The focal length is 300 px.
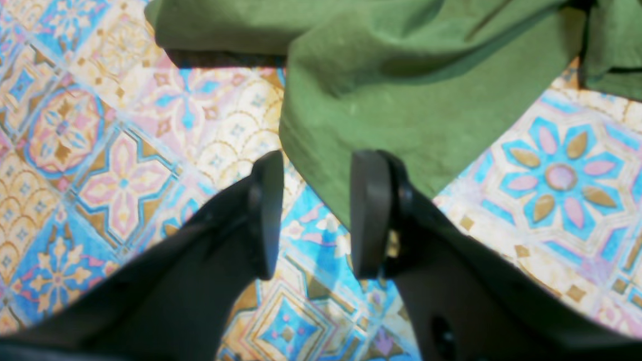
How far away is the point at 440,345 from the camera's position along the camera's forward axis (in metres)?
0.074

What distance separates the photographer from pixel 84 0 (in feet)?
1.026

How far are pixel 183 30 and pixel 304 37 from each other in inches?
3.76

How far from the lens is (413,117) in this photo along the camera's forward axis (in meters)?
0.208

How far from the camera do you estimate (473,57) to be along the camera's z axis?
20.4 centimetres

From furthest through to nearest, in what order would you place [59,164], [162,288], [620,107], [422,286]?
[59,164] → [620,107] → [422,286] → [162,288]

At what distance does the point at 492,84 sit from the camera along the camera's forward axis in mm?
201

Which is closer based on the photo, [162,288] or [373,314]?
[162,288]

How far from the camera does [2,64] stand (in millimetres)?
325

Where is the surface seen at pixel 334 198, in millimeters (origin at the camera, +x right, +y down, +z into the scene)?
(9, 13, 206)

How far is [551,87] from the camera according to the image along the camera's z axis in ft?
0.632

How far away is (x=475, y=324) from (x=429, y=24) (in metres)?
0.208

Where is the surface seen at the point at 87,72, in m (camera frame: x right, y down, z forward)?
(-0.219, -0.101, 0.288)

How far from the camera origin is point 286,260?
0.206m

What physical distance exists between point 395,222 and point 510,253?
13.0cm

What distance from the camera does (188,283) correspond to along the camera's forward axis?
0.226 feet

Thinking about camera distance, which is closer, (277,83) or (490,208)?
(490,208)

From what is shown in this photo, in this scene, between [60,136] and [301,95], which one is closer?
[301,95]

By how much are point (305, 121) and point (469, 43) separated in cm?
11.7

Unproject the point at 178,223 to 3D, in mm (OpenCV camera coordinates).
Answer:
(-108, 33, 230)

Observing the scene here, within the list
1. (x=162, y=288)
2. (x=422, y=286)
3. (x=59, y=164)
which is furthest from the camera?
(x=59, y=164)

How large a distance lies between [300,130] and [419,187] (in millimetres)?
90

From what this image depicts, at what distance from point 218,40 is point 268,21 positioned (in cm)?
4.6
